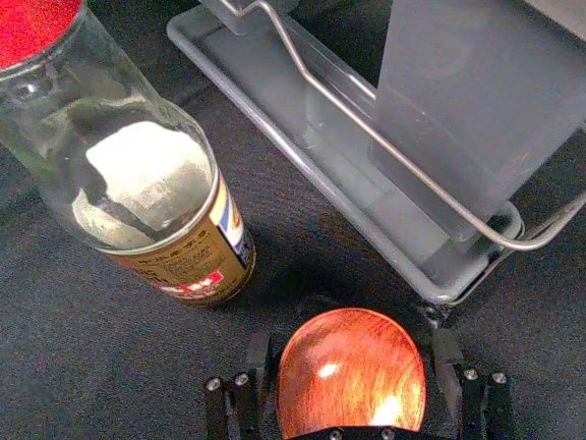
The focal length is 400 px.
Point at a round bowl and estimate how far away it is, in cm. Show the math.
Location: (351, 373)
Edges: (276, 376), (423, 366)
Size in pixels = √((423 − 276)² + (376 − 366)²) = 147 px
Physical size ≈ 6.1 cm
Distance from the camera = focal length × physical size ÷ size in pixels = 400 × 6.1 ÷ 147 = 16.6 cm
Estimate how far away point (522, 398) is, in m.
0.180
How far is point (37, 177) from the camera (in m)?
0.094
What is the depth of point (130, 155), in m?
0.093
